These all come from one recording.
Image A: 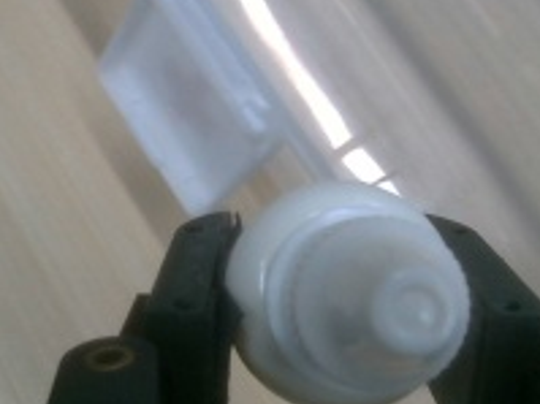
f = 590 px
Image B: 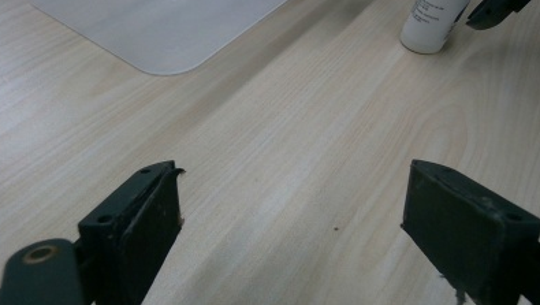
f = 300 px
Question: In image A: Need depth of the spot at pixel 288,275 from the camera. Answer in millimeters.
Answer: approx. 77 millimeters

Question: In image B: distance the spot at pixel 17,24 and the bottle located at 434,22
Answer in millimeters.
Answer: approx. 292 millimeters

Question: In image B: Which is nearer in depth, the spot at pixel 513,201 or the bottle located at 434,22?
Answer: the spot at pixel 513,201

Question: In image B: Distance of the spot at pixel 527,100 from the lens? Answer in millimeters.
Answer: approx. 191 millimeters

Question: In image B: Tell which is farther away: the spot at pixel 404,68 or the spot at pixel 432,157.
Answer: the spot at pixel 404,68

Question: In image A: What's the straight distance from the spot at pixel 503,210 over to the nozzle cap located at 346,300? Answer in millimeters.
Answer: approx. 220 millimeters

